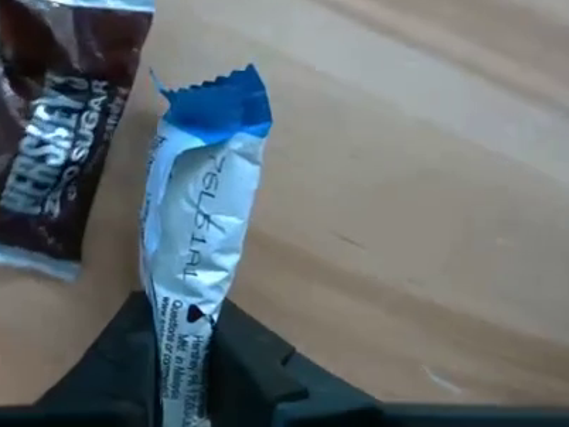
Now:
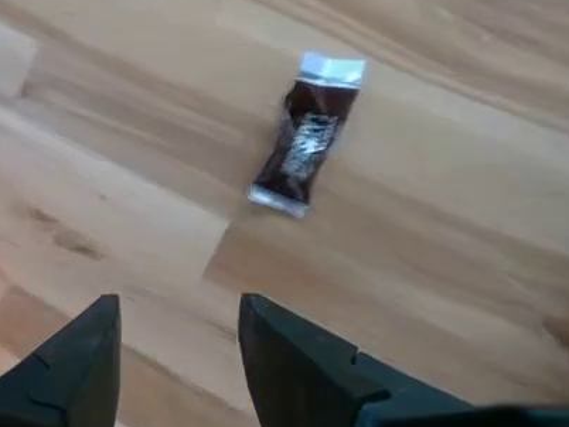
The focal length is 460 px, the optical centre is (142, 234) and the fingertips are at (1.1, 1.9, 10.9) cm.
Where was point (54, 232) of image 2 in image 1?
out of view
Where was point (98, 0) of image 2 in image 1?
out of view
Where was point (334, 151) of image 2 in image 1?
[117, 154]
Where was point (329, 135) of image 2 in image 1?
[92, 123]
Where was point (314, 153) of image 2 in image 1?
[65, 165]
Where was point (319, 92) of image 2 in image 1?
[61, 21]
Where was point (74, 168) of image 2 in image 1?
out of view
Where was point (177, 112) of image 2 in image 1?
out of view
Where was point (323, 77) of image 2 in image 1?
out of view
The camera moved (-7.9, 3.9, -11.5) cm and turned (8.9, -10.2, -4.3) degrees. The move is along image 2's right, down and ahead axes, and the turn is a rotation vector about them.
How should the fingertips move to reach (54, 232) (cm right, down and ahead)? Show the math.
In image 1: out of view, so can't triangulate
Estimated depth ≈ 27.0 cm
Right of the camera = (x - centre x) * depth / focal length = (54 - 142) * 27.0 / 460 = -5.2 cm
Down from the camera = (y - centre y) * depth / focal length = (232 - 234) * 27.0 / 460 = -0.1 cm
Offset = (right, down, depth) - fingertips = (-5.2, -0.1, 27.0) - (1.1, 1.9, 10.9) = (-6.3, -2.0, 16.1) cm
Would closing now pinch that exact spot? no
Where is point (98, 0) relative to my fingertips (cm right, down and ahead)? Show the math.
In image 1: out of view, so can't triangulate
Estimated depth ≈ 25.5 cm
Right of the camera = (x - centre x) * depth / focal length = (98 - 142) * 25.5 / 460 = -2.4 cm
Down from the camera = (y - centre y) * depth / focal length = (0 - 234) * 25.5 / 460 = -13.0 cm
Offset = (right, down, depth) - fingertips = (-2.4, -13.0, 25.5) - (1.1, 1.9, 10.9) = (-3.5, -14.9, 14.6) cm
Would closing now pinch that exact spot? no
